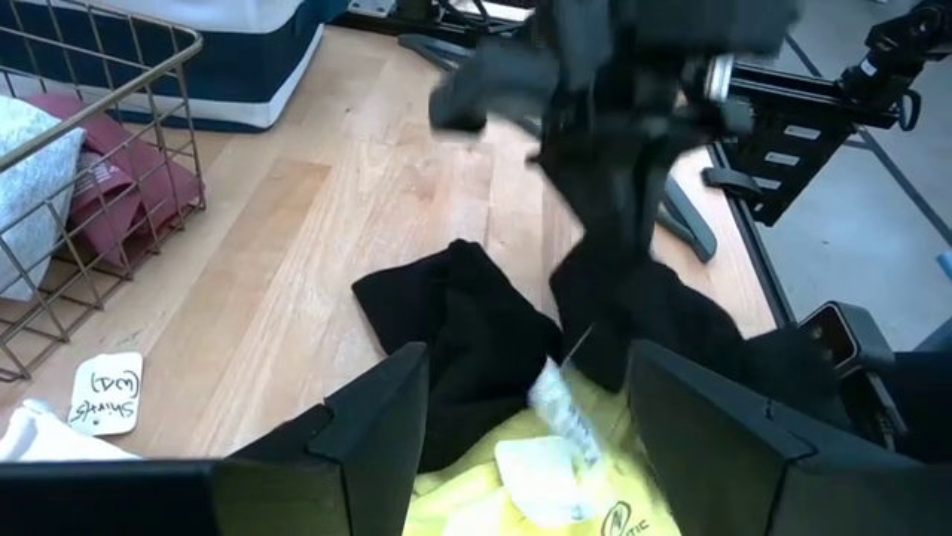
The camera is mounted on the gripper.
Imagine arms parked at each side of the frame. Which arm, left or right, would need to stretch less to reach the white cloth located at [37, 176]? Left
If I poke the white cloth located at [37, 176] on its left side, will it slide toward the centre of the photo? Yes
